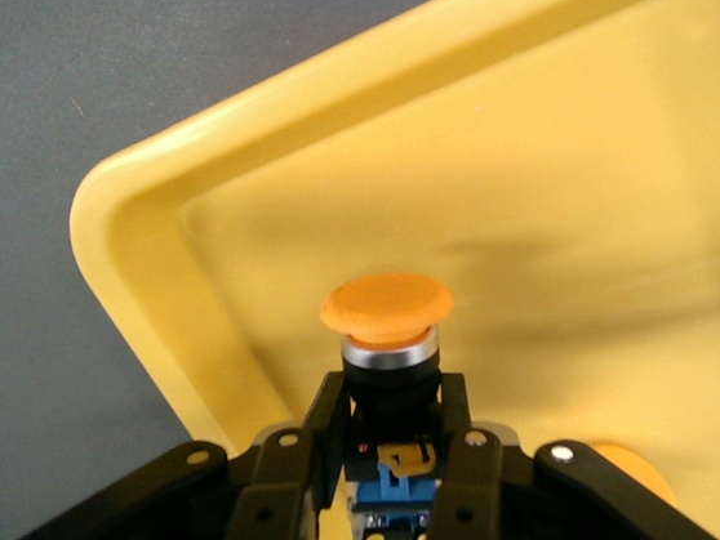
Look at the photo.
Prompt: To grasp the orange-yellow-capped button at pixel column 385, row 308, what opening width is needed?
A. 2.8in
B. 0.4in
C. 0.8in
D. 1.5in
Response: D

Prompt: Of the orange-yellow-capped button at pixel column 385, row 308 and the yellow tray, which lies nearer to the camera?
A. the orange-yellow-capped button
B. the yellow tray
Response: A

